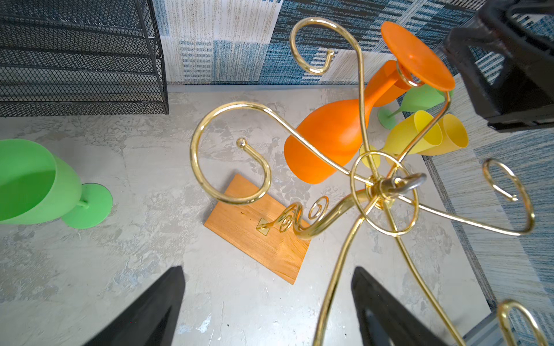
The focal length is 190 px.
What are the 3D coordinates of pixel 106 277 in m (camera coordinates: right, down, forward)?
(-0.266, 0.173, 0.324)

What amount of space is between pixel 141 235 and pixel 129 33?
0.332m

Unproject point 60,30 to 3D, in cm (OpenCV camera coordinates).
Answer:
(-32.9, -20.5, 31.0)

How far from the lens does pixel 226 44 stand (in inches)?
17.01

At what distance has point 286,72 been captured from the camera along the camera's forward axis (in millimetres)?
555

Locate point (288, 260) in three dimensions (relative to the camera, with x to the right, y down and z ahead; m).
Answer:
(0.047, 0.181, 0.402)

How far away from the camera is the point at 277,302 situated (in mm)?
391

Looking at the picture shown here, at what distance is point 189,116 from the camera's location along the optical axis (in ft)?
1.487

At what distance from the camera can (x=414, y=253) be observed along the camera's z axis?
1.723 feet

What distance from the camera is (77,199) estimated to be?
265 millimetres

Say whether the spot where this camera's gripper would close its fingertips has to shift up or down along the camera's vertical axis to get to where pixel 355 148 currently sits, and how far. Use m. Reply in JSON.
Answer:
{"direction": "up", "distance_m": 0.073}

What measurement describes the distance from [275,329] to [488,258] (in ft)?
2.237

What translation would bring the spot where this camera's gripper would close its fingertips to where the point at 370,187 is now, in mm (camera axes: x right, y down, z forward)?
(77, -37, 46)

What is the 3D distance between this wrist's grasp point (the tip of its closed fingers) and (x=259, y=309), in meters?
0.351

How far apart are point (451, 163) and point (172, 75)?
0.868 meters

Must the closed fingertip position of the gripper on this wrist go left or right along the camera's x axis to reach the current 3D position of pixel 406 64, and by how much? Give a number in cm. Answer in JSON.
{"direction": "right", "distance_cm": 10.4}

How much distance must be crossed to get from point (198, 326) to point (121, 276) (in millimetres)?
154

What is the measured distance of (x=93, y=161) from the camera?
37.0cm

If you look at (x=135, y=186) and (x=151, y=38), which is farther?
(x=135, y=186)

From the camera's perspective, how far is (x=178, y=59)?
17.04 inches

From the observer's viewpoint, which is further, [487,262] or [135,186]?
[487,262]

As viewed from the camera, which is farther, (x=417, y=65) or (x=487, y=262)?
(x=487, y=262)

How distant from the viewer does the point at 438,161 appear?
668 millimetres

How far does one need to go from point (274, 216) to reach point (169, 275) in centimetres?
34.6

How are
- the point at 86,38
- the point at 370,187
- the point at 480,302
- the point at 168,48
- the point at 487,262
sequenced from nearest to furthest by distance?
the point at 370,187
the point at 86,38
the point at 168,48
the point at 480,302
the point at 487,262

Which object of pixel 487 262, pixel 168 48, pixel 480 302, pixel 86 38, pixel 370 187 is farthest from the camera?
pixel 487 262

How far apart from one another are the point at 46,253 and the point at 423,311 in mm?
790
